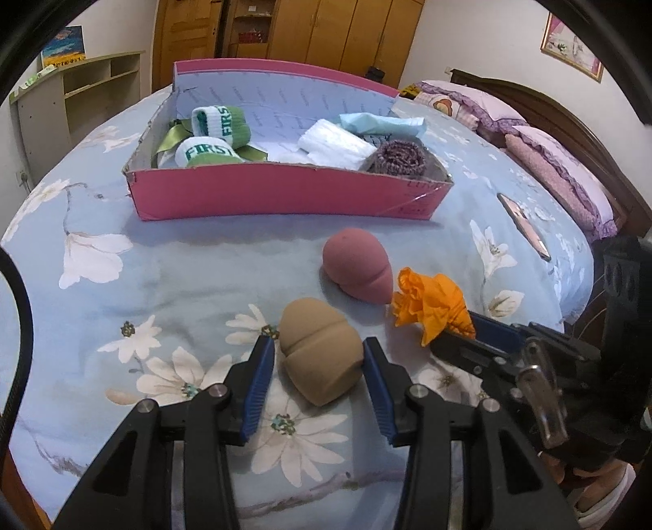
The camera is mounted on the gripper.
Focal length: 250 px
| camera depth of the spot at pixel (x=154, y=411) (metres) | 0.062 |
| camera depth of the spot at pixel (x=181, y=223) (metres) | 0.161 |
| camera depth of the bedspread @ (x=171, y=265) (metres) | 0.140 |
